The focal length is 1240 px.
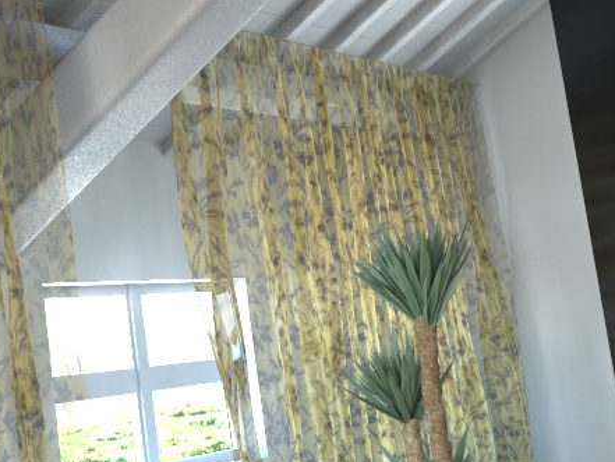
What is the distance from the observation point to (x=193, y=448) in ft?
20.3

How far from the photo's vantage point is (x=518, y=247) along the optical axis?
7.06 m

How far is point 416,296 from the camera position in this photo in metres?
4.01

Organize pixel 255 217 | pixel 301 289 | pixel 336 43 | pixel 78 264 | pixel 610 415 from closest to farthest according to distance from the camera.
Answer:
pixel 78 264, pixel 336 43, pixel 610 415, pixel 255 217, pixel 301 289

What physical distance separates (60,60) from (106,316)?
167 cm

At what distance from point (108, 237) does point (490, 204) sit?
30.6 ft

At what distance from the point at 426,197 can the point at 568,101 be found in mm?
8559

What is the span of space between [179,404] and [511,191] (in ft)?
7.42

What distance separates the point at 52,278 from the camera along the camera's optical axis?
958cm

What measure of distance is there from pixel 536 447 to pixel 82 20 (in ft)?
12.0

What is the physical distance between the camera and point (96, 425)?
18.5 feet

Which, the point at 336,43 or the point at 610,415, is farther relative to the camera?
the point at 610,415

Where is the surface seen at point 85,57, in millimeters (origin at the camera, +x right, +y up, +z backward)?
(-806, 631, -4434)

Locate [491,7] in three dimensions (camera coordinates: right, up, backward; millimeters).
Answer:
(956, 1173, -6614)

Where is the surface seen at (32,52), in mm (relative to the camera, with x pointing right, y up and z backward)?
(-2074, 1352, -9163)

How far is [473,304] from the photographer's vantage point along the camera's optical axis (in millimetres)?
13840

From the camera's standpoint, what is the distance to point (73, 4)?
15.5ft

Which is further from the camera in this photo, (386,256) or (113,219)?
(113,219)

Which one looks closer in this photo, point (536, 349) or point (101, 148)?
point (101, 148)

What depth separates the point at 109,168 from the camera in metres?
5.78

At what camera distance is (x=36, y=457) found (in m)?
12.6

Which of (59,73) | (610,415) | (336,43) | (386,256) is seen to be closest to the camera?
(386,256)

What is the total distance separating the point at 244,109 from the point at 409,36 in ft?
31.3
